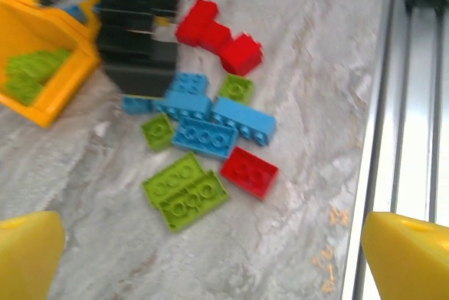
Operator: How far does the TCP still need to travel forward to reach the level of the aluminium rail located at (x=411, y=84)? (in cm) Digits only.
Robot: 23
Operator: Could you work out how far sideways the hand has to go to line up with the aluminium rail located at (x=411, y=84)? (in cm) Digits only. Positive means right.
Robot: +21
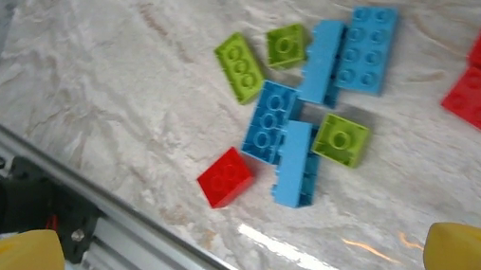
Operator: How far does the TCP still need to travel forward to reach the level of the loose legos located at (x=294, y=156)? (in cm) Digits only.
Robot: 16
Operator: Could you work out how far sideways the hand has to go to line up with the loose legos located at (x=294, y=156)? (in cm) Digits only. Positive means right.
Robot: +4
